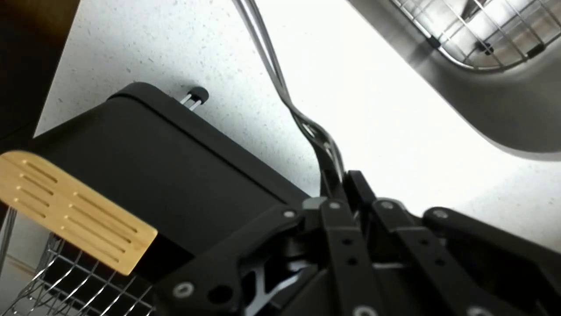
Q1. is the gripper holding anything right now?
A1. Yes, it looks to be holding a thin, shiny metal item made of looped wire or rods.

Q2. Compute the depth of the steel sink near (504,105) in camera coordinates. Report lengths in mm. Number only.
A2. 450

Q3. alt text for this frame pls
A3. A wrist-camera view of a dark gripper over a speckled pale counter, with a black appliance-like box on one side and a metal sink on the other.

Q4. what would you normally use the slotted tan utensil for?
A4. It looks like a slotted turner, normally used to flip or lift food while cooking.

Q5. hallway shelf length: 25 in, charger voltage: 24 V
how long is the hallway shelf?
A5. 25 in

